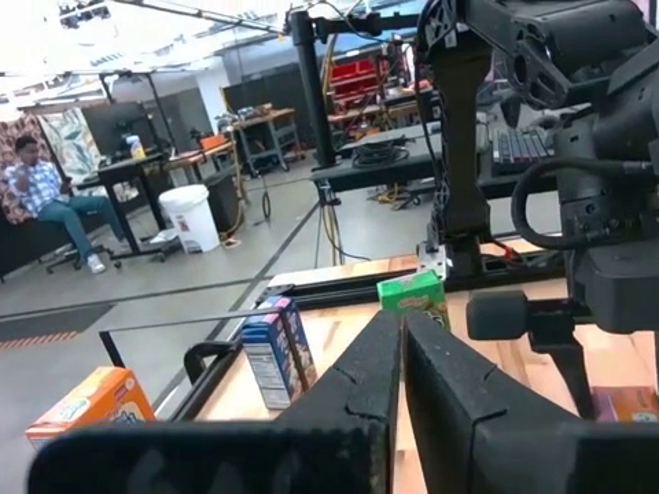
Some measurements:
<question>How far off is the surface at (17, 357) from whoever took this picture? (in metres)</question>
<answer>Approx. 3.076 metres.</answer>
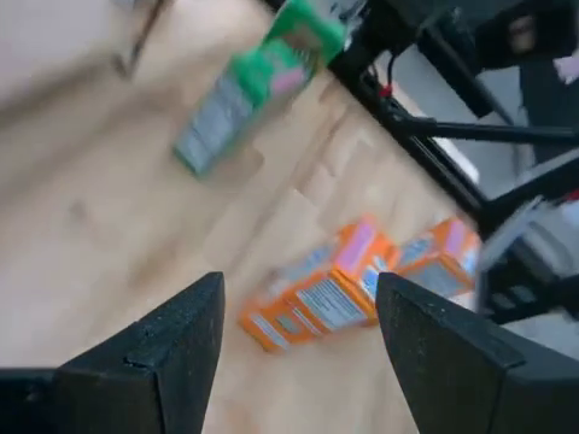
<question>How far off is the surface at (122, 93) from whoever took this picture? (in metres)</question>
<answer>Approx. 0.359 metres.</answer>
